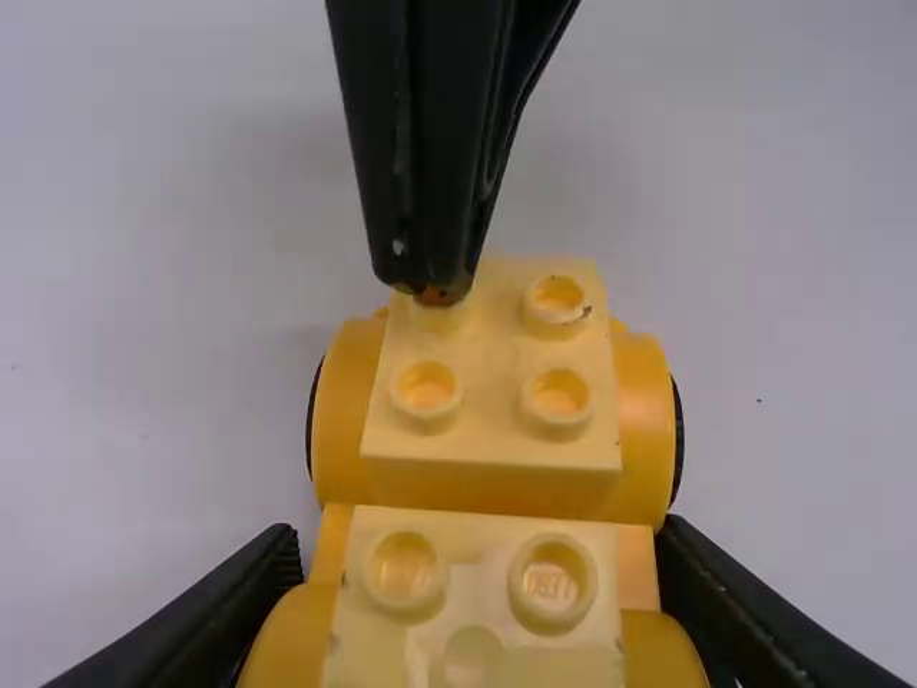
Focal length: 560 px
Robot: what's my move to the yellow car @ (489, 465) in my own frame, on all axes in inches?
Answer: right by 0.1, then up by 1.2, then back by 0.6
